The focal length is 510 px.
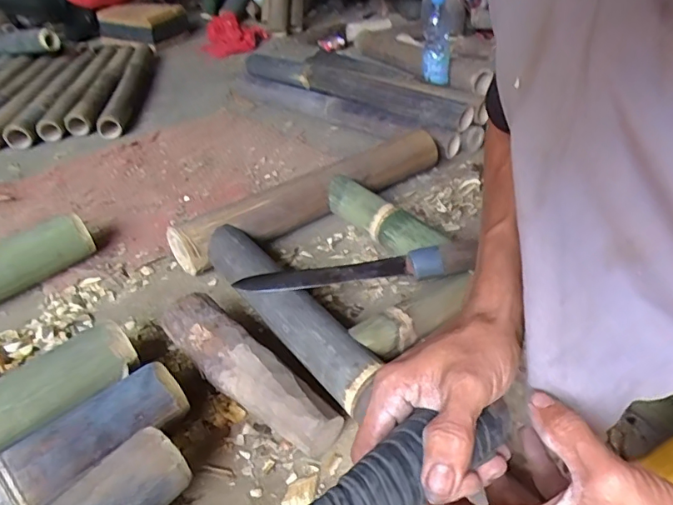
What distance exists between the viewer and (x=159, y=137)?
115.2 cm

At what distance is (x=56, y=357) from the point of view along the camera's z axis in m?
0.53

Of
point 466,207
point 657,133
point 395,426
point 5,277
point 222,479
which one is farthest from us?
point 466,207

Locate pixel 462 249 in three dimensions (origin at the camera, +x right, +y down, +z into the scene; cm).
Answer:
(15.0, -0.3, 60.9)

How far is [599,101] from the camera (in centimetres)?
17.5

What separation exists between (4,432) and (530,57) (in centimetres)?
55.3

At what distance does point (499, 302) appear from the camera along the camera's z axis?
299 mm

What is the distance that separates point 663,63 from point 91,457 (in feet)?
1.64

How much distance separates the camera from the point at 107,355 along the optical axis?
549 millimetres

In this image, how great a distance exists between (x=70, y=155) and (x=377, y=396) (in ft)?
3.79

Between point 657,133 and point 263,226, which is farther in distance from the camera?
point 263,226

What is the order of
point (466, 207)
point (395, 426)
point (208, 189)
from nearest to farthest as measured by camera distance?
1. point (395, 426)
2. point (466, 207)
3. point (208, 189)

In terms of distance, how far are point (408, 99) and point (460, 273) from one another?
20.33 inches

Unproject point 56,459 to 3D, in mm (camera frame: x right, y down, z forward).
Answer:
(-244, 180, 446)

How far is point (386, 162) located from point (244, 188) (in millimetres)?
271

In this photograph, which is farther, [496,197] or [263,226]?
[263,226]

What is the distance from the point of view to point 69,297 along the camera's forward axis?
0.72 meters

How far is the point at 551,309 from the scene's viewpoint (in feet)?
0.81

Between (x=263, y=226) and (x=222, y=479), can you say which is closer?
(x=222, y=479)

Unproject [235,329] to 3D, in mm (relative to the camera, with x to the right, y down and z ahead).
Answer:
(-112, 85, 569)

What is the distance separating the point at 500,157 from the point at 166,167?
2.681 feet

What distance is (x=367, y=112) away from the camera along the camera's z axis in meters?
1.07

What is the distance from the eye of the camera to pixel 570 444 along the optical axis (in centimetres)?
24.8
